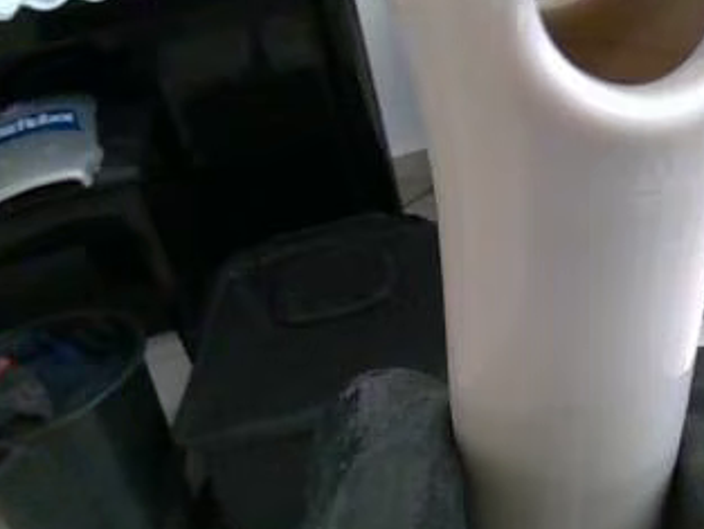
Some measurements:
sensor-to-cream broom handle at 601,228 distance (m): 0.062
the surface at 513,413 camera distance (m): 0.072
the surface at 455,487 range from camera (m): 0.076
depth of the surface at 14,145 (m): 1.180
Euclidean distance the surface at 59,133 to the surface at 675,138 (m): 1.194
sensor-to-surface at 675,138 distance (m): 0.062
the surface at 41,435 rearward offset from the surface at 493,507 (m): 0.968
